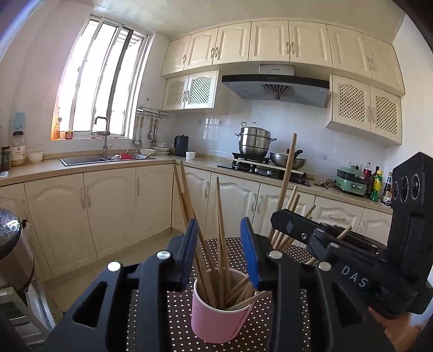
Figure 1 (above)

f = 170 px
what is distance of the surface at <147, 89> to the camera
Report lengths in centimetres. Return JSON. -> {"result_cm": 167}
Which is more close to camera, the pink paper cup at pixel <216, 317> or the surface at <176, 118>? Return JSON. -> {"result": "pink paper cup at pixel <216, 317>"}
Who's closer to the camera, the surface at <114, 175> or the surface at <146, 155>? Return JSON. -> {"result": "surface at <114, 175>"}
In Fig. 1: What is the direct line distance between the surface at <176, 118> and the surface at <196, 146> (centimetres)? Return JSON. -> {"result_cm": 55}
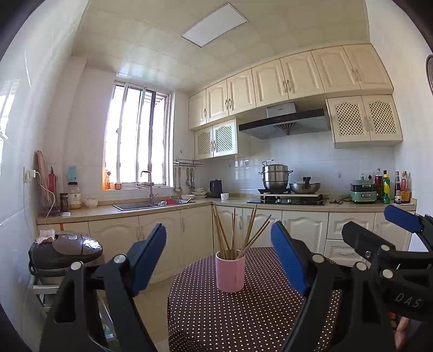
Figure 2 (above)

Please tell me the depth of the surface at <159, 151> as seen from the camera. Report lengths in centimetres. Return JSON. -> {"result_cm": 224}
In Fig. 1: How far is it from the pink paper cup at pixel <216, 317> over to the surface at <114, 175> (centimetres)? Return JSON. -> {"result_cm": 113}
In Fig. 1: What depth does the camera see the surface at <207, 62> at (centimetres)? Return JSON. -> {"result_cm": 140}
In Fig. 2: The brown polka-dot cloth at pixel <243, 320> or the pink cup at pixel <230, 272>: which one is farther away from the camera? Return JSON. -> {"result": "pink cup"}
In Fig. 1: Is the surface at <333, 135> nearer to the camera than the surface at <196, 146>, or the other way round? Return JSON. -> {"result": "surface at <333, 135>"}
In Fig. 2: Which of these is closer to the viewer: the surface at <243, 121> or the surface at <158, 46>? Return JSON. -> {"result": "surface at <158, 46>"}
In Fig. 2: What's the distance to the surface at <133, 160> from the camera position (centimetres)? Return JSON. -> {"result_cm": 190}
